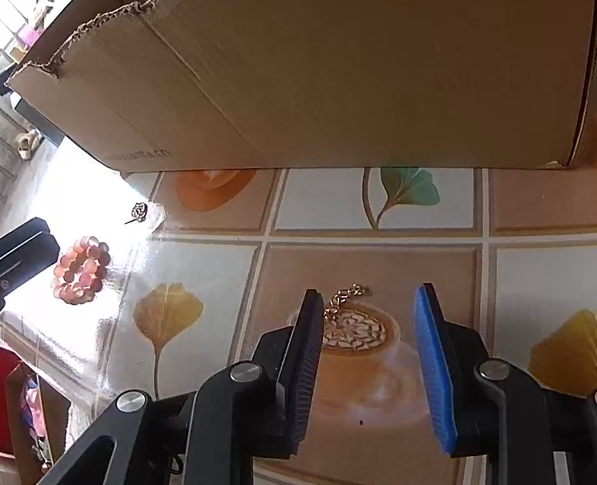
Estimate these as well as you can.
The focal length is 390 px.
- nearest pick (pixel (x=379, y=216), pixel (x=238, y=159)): Pixel (x=379, y=216).
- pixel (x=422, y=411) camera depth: 0.118 m.
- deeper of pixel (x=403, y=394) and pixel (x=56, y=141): Pixel (x=56, y=141).
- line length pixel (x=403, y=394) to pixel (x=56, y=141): 1.655 m.
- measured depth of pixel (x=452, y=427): 0.067 m.
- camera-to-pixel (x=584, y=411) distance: 0.060 m.
